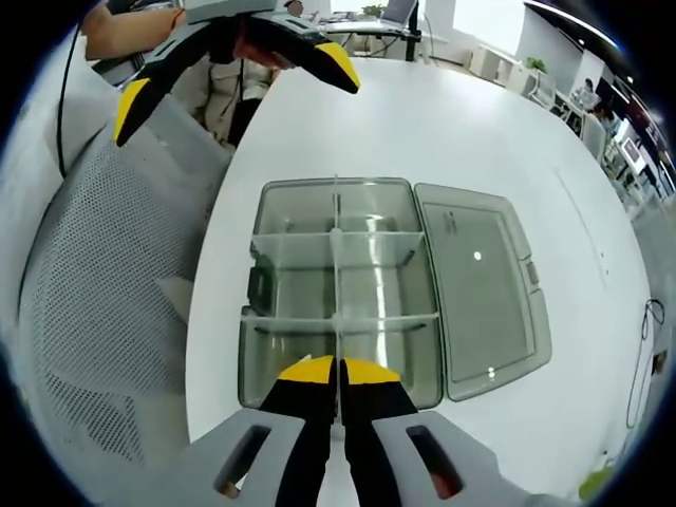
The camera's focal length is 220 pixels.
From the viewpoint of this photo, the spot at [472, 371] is 11.7 centimetres away.
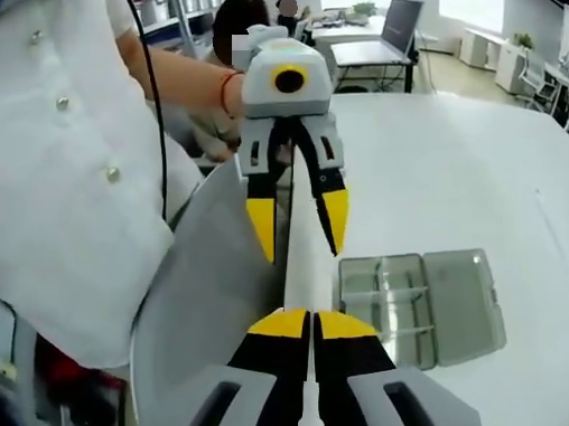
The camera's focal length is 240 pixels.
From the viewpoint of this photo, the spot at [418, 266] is 28.1 centimetres away.
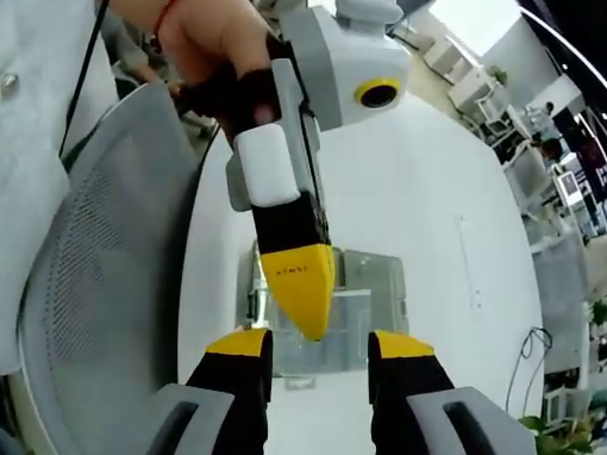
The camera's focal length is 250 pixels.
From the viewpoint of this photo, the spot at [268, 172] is 9.3 centimetres away.
